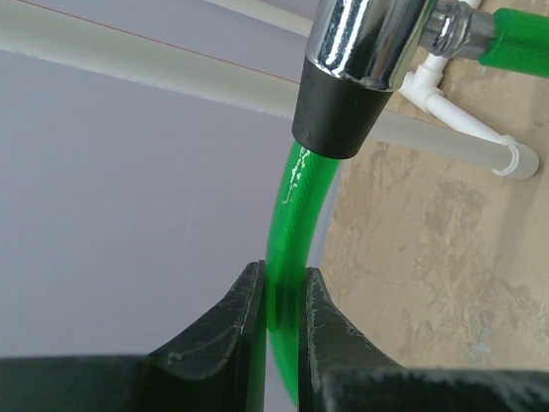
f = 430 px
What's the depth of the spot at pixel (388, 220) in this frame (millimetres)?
615 mm.
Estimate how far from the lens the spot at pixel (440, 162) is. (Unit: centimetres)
53.4 cm.
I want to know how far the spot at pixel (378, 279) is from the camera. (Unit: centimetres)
62.2 cm.
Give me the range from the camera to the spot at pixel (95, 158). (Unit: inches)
24.0 in.
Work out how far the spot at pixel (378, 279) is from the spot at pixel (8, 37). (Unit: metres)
0.534 m.
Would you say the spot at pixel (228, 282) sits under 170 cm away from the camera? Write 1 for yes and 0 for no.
1
